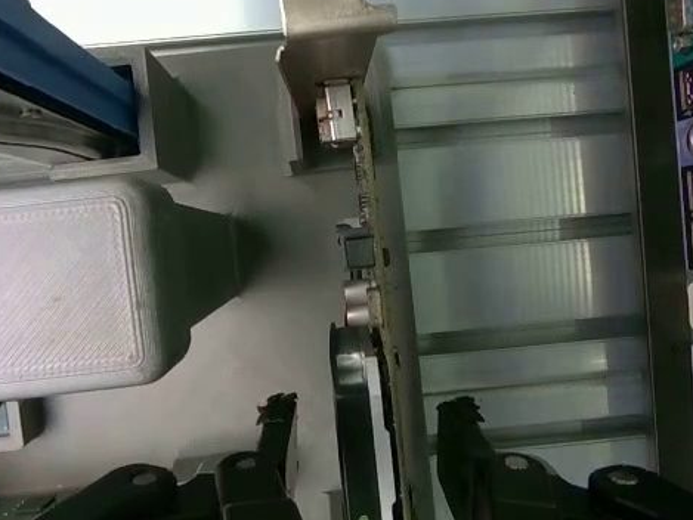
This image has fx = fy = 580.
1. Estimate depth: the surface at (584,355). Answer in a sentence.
Its depth is about 22.6 centimetres.
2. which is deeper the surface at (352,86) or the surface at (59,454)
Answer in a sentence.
It's the surface at (59,454).
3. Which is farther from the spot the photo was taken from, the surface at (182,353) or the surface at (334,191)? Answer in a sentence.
The surface at (334,191) is more distant.
